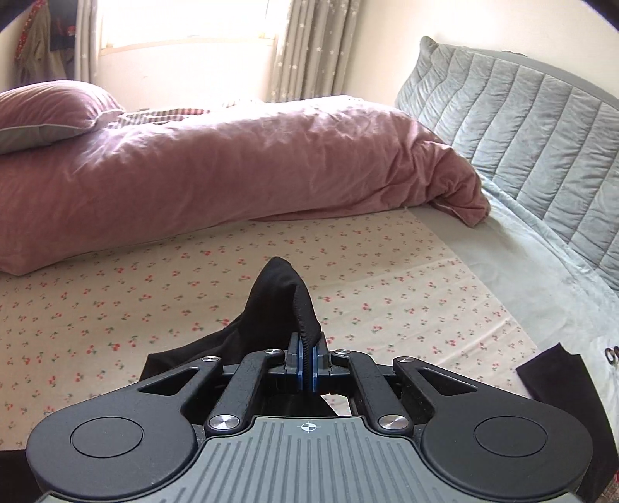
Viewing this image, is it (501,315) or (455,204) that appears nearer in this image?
(501,315)

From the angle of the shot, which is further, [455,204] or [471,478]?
[455,204]

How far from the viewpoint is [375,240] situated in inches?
22.89

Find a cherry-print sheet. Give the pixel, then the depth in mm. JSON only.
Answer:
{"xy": [116, 293], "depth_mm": 359}

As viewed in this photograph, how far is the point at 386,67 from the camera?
5.529 feet

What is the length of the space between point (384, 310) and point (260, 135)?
37.6 centimetres

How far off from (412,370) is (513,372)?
1.415 feet

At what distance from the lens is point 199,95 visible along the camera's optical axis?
1.84 m

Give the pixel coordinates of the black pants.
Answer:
[278,305]

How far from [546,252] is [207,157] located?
3.240ft

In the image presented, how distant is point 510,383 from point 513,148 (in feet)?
3.13

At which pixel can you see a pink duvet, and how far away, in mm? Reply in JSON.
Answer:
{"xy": [232, 162], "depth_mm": 451}

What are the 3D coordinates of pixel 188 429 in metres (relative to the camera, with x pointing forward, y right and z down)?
(0.056, -0.029, 0.038)

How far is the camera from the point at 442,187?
0.72 meters

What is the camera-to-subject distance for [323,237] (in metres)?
0.56

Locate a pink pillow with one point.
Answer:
[46,108]

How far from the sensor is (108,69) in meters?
1.37

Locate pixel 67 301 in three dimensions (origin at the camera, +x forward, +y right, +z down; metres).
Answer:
(0.323, -0.372, 0.052)

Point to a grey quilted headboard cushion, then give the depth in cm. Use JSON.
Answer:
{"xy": [522, 128], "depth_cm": 81.3}

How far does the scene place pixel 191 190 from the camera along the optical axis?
1.406 ft

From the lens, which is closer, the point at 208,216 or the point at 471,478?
the point at 471,478

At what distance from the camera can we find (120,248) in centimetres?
43.3
